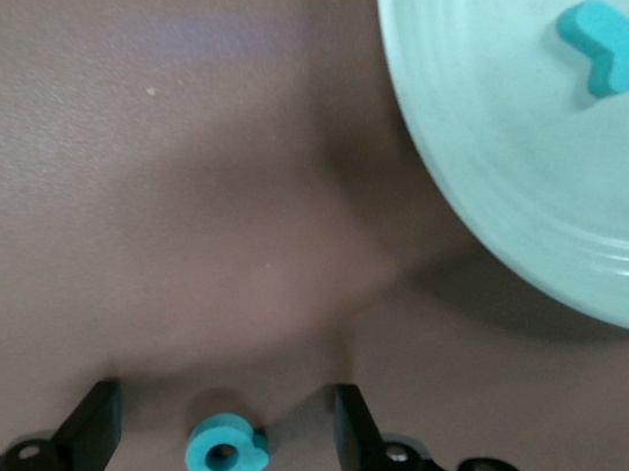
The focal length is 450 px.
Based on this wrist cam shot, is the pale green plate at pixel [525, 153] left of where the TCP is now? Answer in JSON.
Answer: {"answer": false}
